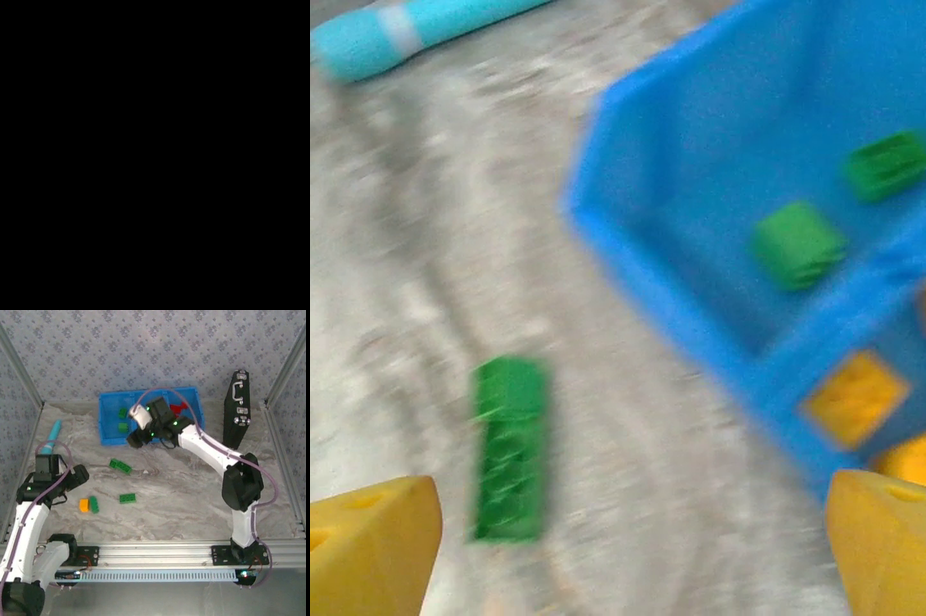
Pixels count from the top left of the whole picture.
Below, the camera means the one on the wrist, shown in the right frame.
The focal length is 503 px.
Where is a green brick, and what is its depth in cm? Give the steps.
Pixel: (509, 447)
Edge pixels: (510, 542), (512, 356)
Size in the image = sqrt((512 - 510)**2 + (542 - 356)**2) = 186 px
Actual size ~ 9.5 cm
Depth = focal length * actual size / size in the image = 503 * 9.5 / 186 = 25.7 cm
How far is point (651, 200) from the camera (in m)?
0.328
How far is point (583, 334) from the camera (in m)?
0.311
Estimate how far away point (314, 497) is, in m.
0.281
